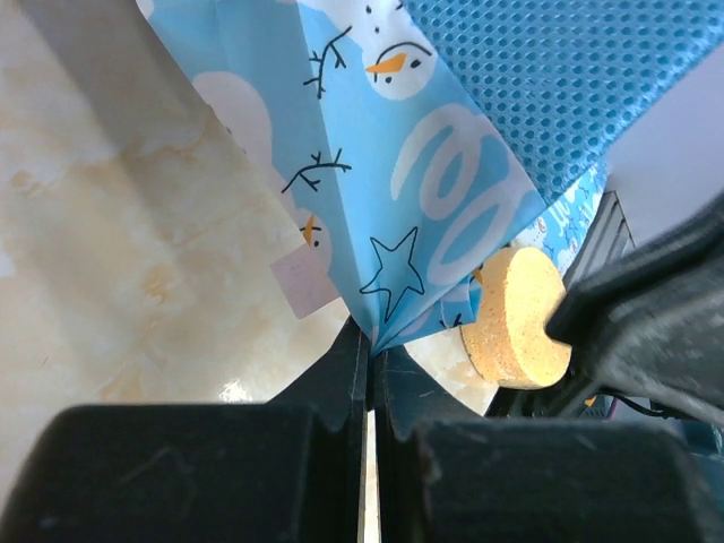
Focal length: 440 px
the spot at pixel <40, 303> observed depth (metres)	0.155
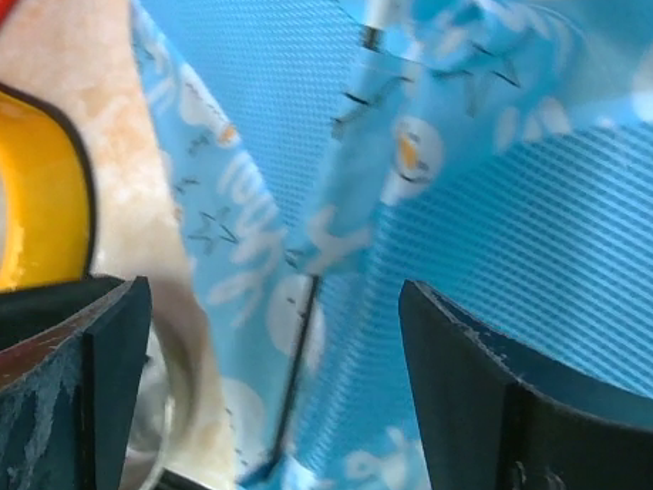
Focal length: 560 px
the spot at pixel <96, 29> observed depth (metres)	0.406
